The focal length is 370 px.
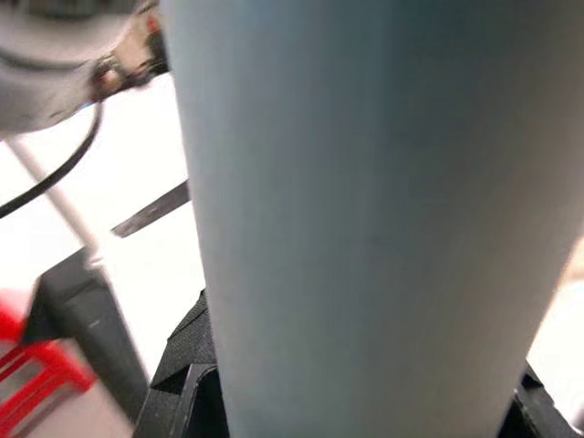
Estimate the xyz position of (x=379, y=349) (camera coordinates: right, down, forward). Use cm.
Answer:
(1.5, 2.3, 6.1)

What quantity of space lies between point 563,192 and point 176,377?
71 millimetres

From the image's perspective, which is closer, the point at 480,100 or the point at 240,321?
the point at 480,100

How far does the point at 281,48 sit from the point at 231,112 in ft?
0.04

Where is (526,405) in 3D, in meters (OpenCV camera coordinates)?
(0.043, 0.035, 0.066)

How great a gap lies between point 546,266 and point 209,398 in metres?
0.06

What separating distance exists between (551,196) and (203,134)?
0.169ft

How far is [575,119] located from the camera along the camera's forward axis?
0.05 metres

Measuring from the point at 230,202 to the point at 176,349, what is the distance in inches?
1.45

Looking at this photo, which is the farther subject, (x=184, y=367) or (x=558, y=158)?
(x=184, y=367)

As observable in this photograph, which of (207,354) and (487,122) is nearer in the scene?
(487,122)

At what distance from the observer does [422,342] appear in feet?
0.20

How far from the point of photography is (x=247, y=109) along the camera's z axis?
50 mm

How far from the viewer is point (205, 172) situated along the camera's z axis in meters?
0.06

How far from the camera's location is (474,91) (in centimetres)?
4.4

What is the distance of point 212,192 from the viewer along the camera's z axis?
0.06 meters

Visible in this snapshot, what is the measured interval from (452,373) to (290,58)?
5.7 centimetres

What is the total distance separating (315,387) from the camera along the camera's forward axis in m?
0.07

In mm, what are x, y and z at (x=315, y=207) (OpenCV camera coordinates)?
(3, -1, 53)

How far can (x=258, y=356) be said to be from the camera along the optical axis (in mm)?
66

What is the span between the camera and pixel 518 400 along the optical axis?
67 mm
